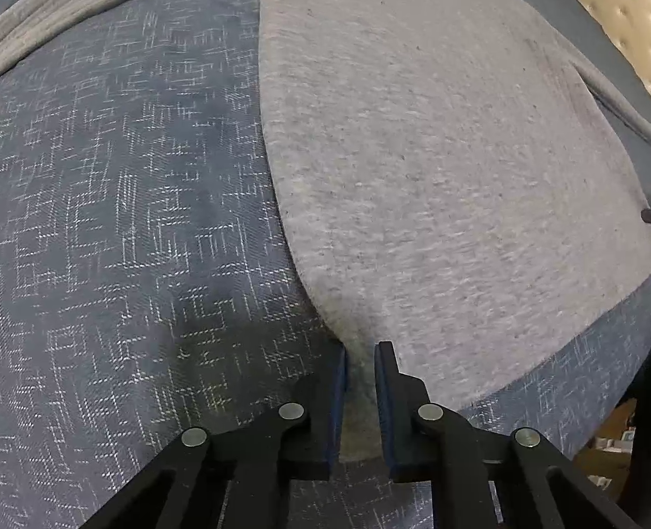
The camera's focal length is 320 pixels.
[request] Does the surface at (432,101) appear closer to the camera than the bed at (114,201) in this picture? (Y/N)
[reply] N.
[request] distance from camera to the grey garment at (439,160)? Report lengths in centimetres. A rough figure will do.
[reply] 16
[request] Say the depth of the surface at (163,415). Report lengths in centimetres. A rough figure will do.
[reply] 10
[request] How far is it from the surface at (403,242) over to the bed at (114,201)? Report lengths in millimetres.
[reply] 135
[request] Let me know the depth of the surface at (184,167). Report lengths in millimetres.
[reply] 132
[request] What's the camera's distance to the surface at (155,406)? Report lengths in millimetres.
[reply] 104
